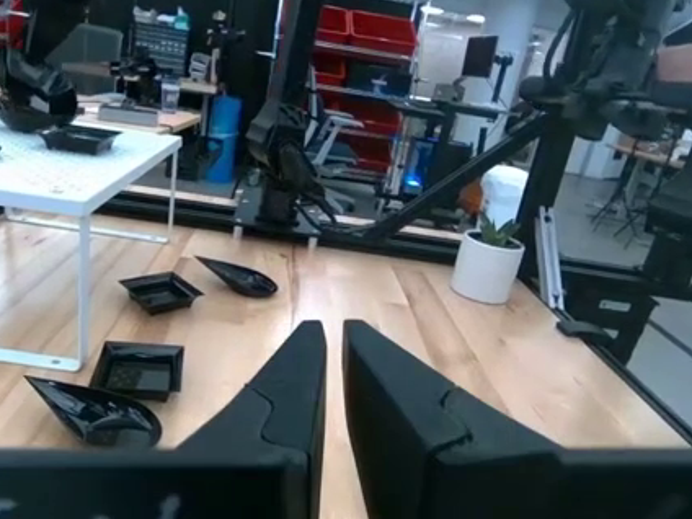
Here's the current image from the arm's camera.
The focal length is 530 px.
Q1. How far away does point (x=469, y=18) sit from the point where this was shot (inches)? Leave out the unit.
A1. 139.0

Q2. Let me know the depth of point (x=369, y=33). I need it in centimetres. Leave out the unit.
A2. 349.3

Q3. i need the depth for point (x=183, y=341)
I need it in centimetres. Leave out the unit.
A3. 45.5

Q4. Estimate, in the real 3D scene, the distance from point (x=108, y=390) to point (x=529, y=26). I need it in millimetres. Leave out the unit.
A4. 3827

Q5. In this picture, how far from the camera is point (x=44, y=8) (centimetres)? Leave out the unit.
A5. 49.3

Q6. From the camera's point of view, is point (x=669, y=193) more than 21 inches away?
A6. yep

